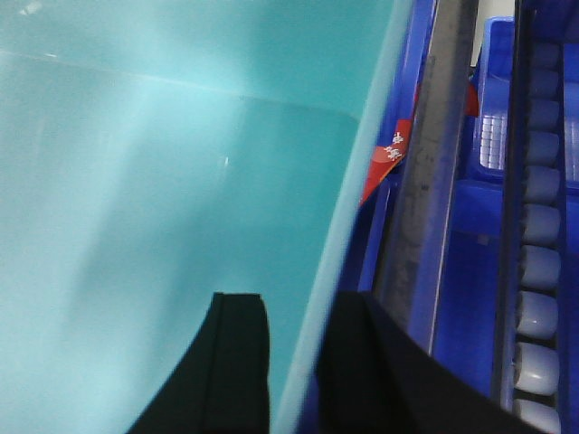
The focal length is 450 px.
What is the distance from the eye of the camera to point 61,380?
7.99 inches

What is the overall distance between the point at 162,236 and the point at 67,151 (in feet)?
0.217

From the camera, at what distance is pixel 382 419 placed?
2.96 inches

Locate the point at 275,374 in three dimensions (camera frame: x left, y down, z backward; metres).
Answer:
(0.006, 0.082, -0.214)

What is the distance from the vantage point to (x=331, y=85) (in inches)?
8.96

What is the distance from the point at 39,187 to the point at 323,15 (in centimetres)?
15.7

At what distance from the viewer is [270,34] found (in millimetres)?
211

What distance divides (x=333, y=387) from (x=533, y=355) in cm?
23.6

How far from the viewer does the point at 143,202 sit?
0.214m

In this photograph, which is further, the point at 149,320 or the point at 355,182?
the point at 149,320

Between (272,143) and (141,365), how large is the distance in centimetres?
12.3

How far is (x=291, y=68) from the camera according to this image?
0.741ft

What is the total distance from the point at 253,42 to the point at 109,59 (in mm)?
80

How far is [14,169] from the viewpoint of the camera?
22.4 cm

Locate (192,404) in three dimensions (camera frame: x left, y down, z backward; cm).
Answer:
(1.5, 3.2, -7.2)

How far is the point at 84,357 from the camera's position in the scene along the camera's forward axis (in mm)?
205

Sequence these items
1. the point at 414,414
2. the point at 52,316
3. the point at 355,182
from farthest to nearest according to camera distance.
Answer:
the point at 52,316
the point at 355,182
the point at 414,414

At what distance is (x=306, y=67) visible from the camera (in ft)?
0.729

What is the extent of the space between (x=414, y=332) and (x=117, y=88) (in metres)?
0.204

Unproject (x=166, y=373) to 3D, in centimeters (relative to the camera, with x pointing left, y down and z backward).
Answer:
(5.8, 8.2, -21.4)

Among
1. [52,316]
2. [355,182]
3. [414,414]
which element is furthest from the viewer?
[52,316]

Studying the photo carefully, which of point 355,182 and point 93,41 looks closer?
point 355,182
